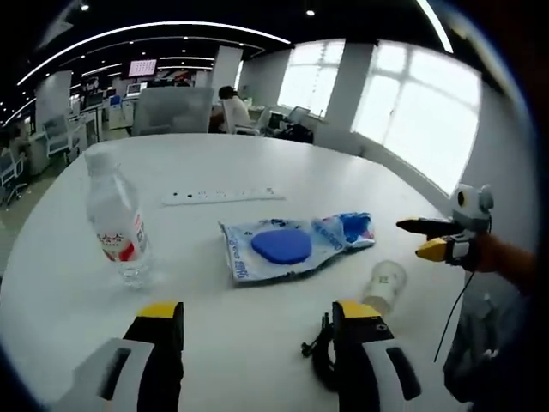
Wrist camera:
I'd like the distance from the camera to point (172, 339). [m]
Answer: 0.060 m
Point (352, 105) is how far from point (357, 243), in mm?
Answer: 2819 mm
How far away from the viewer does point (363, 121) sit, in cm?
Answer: 218.5 cm
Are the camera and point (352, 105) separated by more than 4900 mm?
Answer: no
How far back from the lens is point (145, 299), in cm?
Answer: 19.3 cm
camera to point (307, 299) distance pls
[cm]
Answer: 24.7 cm
